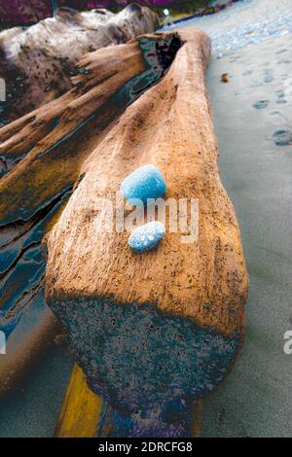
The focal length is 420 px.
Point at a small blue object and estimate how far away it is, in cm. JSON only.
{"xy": [143, 185], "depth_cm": 76.5}
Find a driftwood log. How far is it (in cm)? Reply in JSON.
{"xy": [165, 285], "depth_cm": 63.9}
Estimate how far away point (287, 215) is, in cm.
96.4
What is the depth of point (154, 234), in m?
0.684
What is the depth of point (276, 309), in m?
0.786
